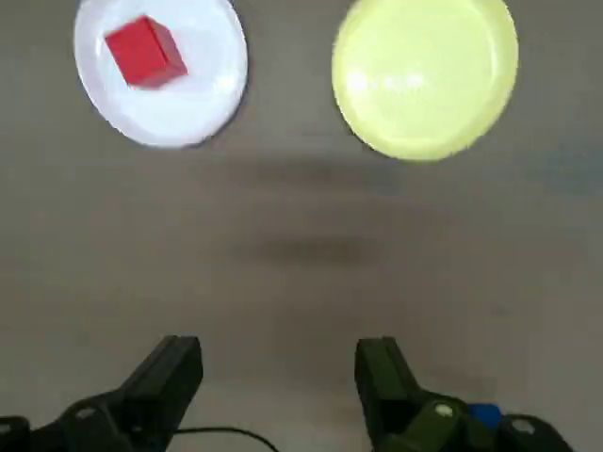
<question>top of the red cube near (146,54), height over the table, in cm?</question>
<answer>It reaches 4.9 cm.</answer>
